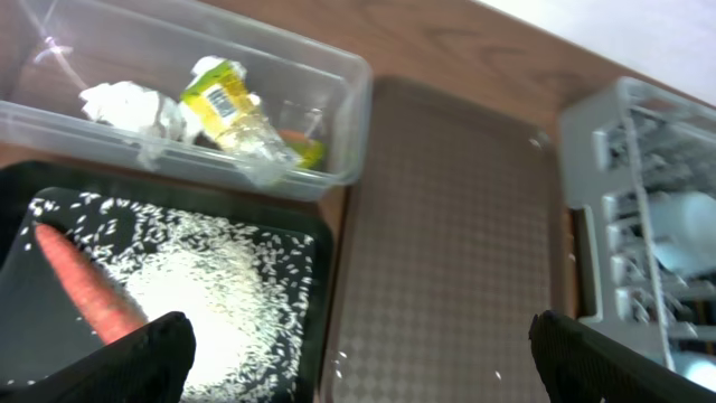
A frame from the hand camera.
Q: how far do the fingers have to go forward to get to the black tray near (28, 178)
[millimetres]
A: Roughly 213 millimetres
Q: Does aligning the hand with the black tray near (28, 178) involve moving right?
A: No
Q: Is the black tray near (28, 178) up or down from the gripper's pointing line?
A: Down
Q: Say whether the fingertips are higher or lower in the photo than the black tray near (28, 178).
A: Lower
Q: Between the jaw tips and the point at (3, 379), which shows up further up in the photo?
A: The jaw tips
